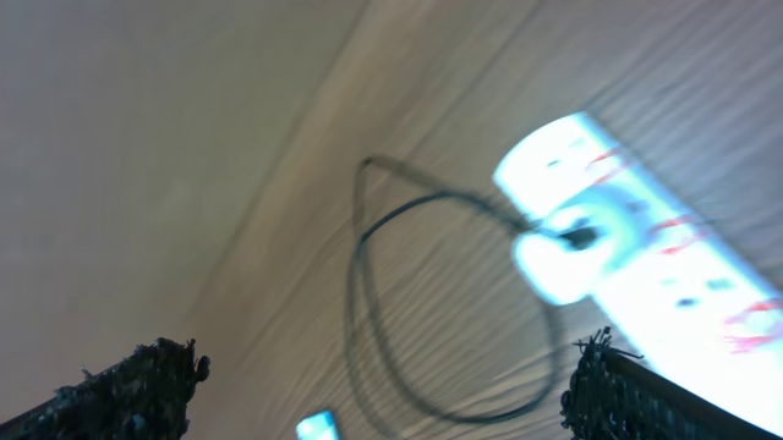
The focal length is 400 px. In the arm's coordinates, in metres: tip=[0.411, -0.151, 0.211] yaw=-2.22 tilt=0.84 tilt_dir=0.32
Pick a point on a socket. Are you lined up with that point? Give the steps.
Socket: pixel (661, 269)
Spot straight below the gripper: (594, 285)
Gap right in the image ≈ 0.028 m
Gap up in the image ≈ 0.008 m
Image right, in the arm's axes = (cos(yaw), sin(yaw)) = (cos(-2.22), sin(-2.22)) = (-0.605, -0.797)
Image up, in the arm's axes = (-sin(yaw), cos(yaw)) = (0.797, -0.605)
Move = gap right × image right + gap up × image up = 0.028 × (-0.605, -0.797) + 0.008 × (0.797, -0.605) = (-0.011, -0.027) m
New position = tip + move = (0.411, -0.151) + (-0.011, -0.027) = (0.400, -0.178) m
Distance to move = √((-0.011)² + (-0.027)²) = 0.029 m
Lined up (within 0.02 m)? 0.029 ≥ 0.02, so no
